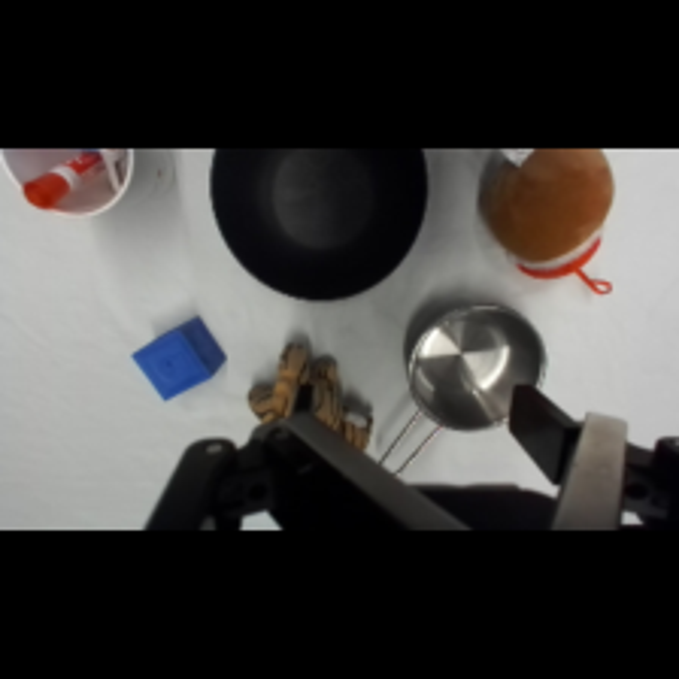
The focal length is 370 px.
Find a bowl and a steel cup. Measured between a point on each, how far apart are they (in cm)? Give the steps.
Bowl: pixel (319, 213), depth ≈ 35.8 cm
Steel cup: pixel (474, 365), depth ≈ 40.6 cm
Gap across the image ≈ 22.6 cm
Depth gap = 40.6 - 35.8 = 4.8 cm
Straight-line distance = √(gap across the image² + depth gap²) = √(22.6² + 4.8²) = 23.1 cm
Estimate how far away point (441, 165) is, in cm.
35.0
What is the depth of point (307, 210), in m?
0.356
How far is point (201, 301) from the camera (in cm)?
38.5
